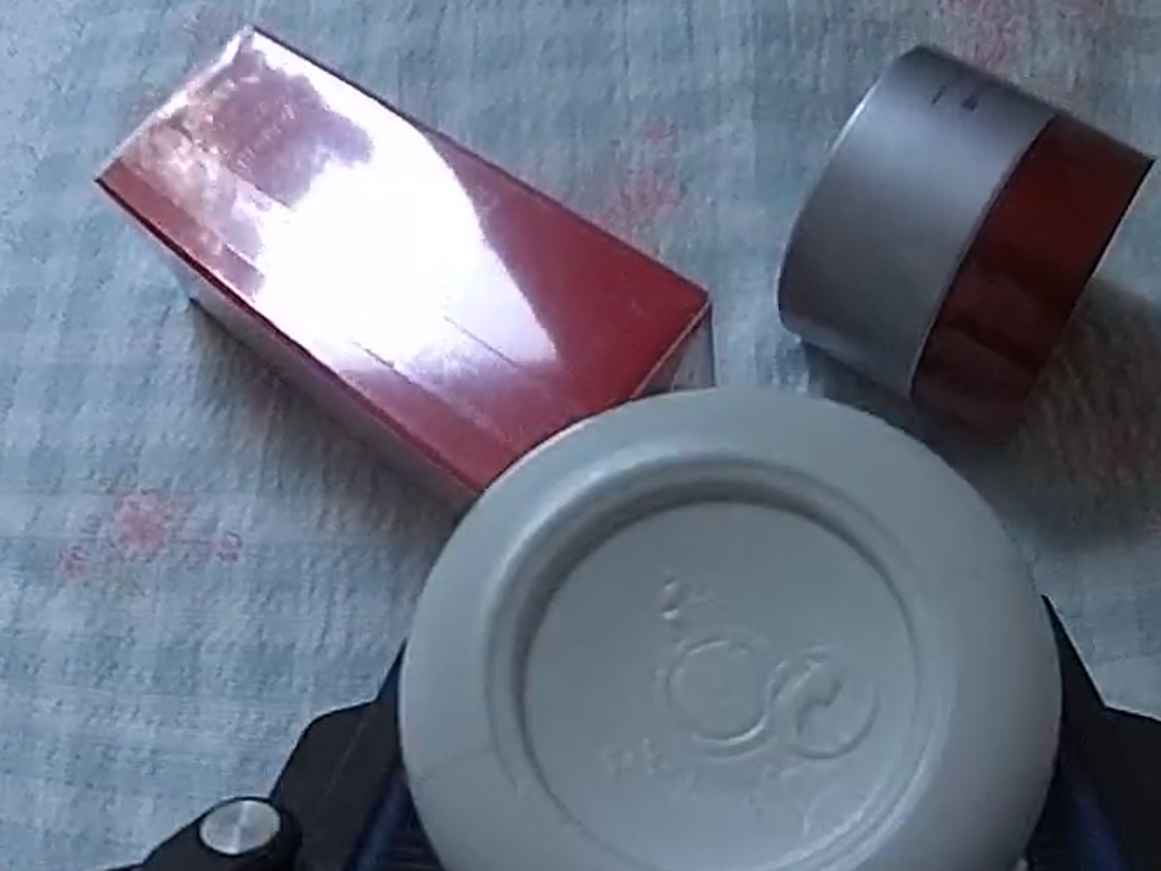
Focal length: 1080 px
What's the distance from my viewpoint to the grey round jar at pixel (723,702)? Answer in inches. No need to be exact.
The grey round jar at pixel (723,702) sits about 3 in away.
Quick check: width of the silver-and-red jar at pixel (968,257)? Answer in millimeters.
Close to 42 mm.
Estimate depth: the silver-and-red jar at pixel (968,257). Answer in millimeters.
Maybe 145 mm.
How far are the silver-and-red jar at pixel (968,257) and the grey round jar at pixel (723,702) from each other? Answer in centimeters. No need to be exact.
My estimate is 8 cm.
